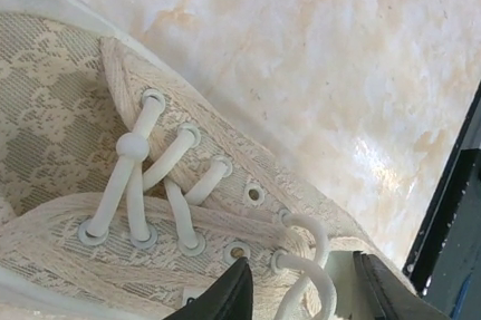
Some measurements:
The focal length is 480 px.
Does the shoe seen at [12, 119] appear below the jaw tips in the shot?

no

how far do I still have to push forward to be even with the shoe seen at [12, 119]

2.8 cm

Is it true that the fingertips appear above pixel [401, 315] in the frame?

yes

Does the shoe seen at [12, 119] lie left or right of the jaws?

left

